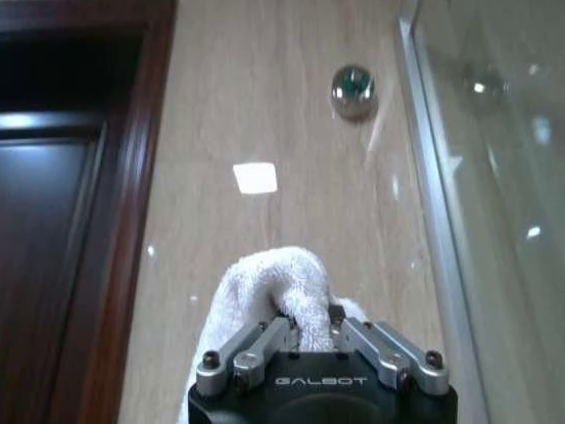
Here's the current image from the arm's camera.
Q: So how far away from us is the round metal knob at 352,93 in this picture?
A: Looks like 64.4 cm.
Q: Tell me how far into the scene the towel at 269,282 sits, measured from the camera.
A: The towel at 269,282 sits about 18.4 cm away.
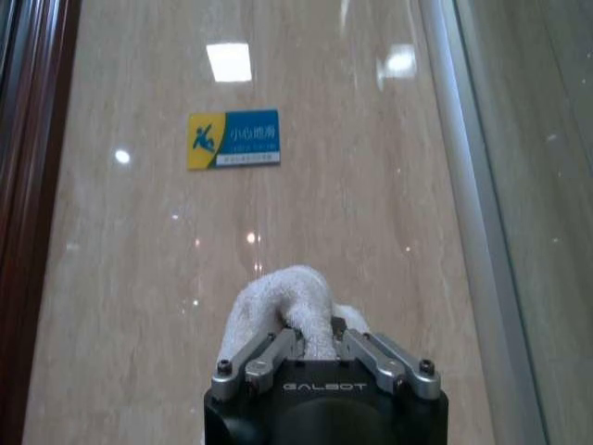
Q: So how far away from us is point 56,108 in this picture?
A: Looks like 39.7 cm.
Q: Tell me how far into the scene the small blue-and-yellow sign at 233,139 sits, measured from the camera.
A: The small blue-and-yellow sign at 233,139 sits about 40.6 cm away.
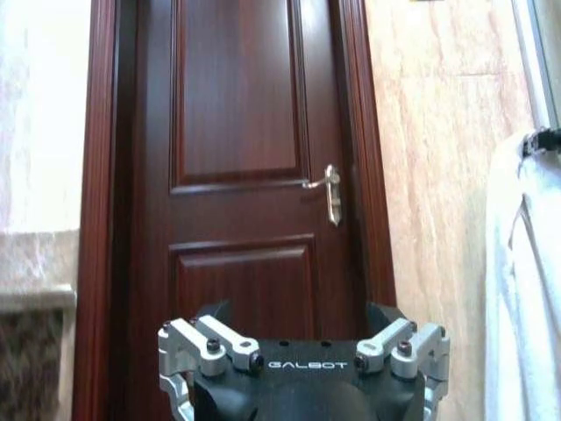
Q: So how far away from us is point 179,17 in this picture?
A: Looks like 99.9 cm.
Q: Tell me how far into the scene point 202,346 sits, measured from the camera.
A: Point 202,346 sits about 15.1 cm away.
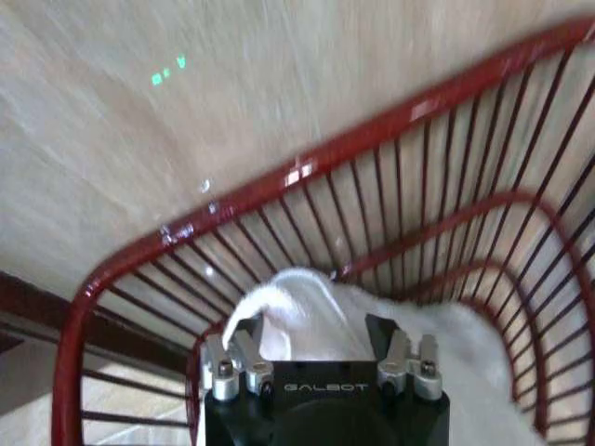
Q: So how far away from us is point 566,320 in this picture?
A: Looks like 35.1 cm.
